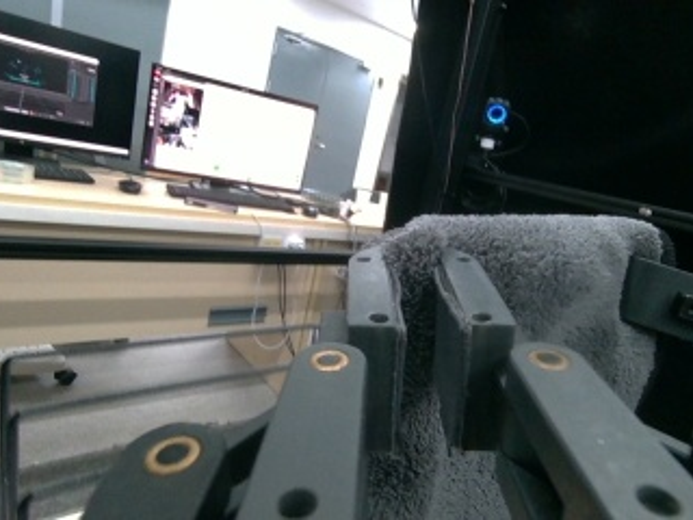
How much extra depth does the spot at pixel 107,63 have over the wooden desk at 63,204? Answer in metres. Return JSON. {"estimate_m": 0.32}
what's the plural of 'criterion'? Criteria
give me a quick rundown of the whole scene A dark grey gripper points at a fluffy grey cloth hanging in front of it. Behind to the left is a desk with two lit monitors, keyboards and a mouse, and a grey door further back. The right side is mostly black, with a small device glowing in a blue ring.
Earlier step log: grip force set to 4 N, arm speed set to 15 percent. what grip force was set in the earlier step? The grip force was set to 4 N.
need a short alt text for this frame A robot gripper in front of a grey fluffy cloth, with a desk and two monitors in the background.
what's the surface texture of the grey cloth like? It looks soft and fuzzy, with a short plush pile.
